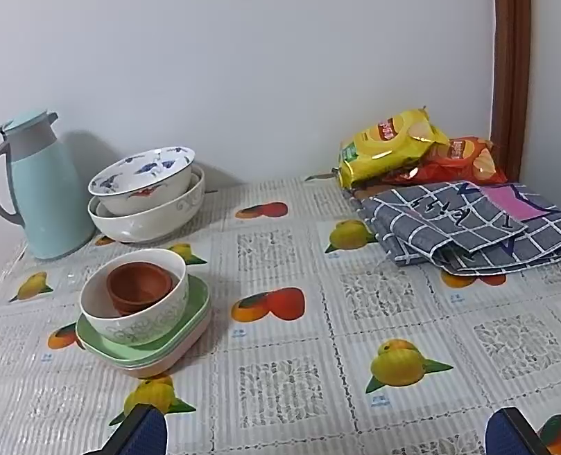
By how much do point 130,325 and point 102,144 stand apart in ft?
1.520

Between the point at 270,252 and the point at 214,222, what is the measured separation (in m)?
0.136

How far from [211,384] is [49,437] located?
18.1 cm

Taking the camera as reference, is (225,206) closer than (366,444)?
No

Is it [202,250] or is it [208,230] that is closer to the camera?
[202,250]

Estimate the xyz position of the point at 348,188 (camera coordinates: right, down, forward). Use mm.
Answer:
(108, -65, 685)

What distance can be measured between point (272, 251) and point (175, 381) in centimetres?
23.4

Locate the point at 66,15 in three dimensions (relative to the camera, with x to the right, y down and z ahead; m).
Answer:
(-0.377, -0.381, 0.615)

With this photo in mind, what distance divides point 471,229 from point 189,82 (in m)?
0.512

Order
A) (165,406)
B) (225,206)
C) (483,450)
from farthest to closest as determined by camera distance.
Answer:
(225,206) → (165,406) → (483,450)

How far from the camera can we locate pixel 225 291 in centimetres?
50.9

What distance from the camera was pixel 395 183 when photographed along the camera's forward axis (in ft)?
2.239

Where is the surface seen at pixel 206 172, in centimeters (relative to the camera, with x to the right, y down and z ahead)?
(-13.5, -10.2, 77.8)

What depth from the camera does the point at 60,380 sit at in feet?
1.344

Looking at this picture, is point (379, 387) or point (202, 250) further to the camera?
point (202, 250)

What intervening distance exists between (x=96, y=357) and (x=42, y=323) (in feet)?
0.422

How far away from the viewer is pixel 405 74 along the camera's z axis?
2.405 feet

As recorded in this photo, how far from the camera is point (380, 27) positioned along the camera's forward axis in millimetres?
690

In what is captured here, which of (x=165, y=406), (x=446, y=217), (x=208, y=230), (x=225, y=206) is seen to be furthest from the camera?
(x=225, y=206)

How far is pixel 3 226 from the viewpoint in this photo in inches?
29.98

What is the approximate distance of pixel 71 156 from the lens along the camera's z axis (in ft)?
2.386

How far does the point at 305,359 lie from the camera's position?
0.402m

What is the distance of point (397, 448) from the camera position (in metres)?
0.299
